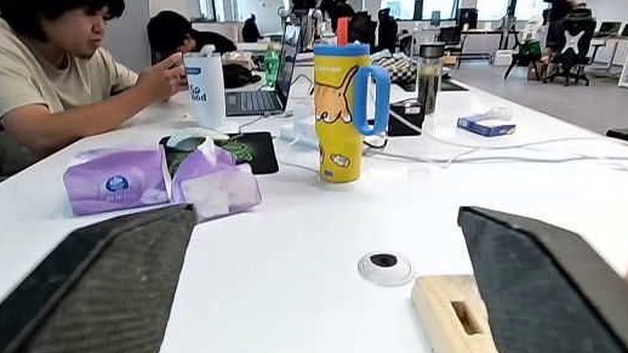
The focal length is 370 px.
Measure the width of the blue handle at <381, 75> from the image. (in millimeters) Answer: 51
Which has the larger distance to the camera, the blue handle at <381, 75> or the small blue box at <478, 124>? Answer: small blue box
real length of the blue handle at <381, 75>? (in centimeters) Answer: 9.6
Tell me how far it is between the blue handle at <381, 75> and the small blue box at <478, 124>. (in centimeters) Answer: 43.7
